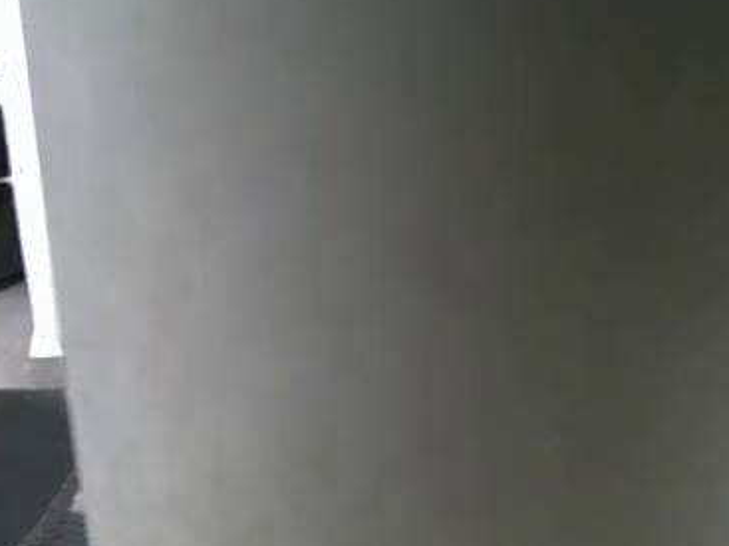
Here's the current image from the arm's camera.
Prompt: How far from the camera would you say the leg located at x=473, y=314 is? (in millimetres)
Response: 48 mm

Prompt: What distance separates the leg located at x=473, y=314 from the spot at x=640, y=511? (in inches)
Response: 0.7 in

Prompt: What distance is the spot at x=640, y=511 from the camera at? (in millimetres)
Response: 52 mm

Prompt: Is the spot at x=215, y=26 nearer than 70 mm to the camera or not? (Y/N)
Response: Y

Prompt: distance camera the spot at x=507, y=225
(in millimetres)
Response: 47 mm

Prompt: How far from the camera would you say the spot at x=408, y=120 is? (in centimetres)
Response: 4.6 cm

